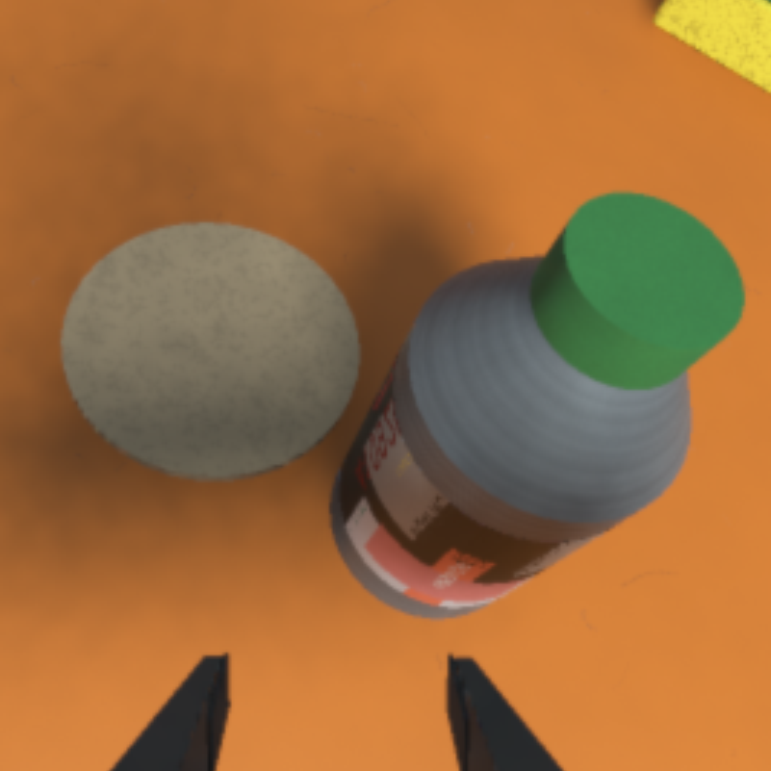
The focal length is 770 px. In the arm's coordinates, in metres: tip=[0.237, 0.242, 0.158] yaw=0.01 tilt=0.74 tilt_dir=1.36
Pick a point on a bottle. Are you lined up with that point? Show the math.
Bottle: at (532, 408)
Going straight down, the gripper lands at: (284, 718)
Offset right in the image ~ 0.028 m
Offset up in the image ~ 0.041 m
Image right, in the arm's axes = (cos(yaw), sin(yaw)) = (cos(0.01), sin(0.01)) = (1.000, 0.010)
Image up, in the arm's axes = (-sin(yaw), cos(yaw)) = (-0.010, 1.000)
Move = offset right * image right + offset up * image up = 0.028 * (1.000, 0.010) + 0.041 * (-0.010, 1.000) = (0.028, 0.041) m
Goal = tip + move = (0.237, 0.242) + (0.028, 0.041) = (0.265, 0.283) m
Distance to move = sqrt(0.028**2 + 0.041**2) = 0.050 m
Lined up (within 0.02 m)? 0.050 >= 0.02, so no
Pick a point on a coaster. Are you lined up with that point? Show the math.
Coaster: at (209, 350)
Going straight down, the gripper lands at: (284, 718)
Offset right in the image ~ -0.027 m
Offset up in the image ~ 0.101 m
Image right, in the arm's axes = (cos(yaw), sin(yaw)) = (cos(0.01), sin(0.01)) = (1.000, 0.010)
Image up, in the arm's axes = (-sin(yaw), cos(yaw)) = (-0.010, 1.000)
Move = offset right * image right + offset up * image up = -0.027 * (1.000, 0.010) + 0.101 * (-0.010, 1.000) = (-0.028, 0.101) m
Goal = tip + move = (0.237, 0.242) + (-0.028, 0.101) = (0.209, 0.343) m
Distance to move = sqrt((-0.028)**2 + 0.101**2) = 0.105 m
Lined up (within 0.02 m)? 0.105 >= 0.02, so no
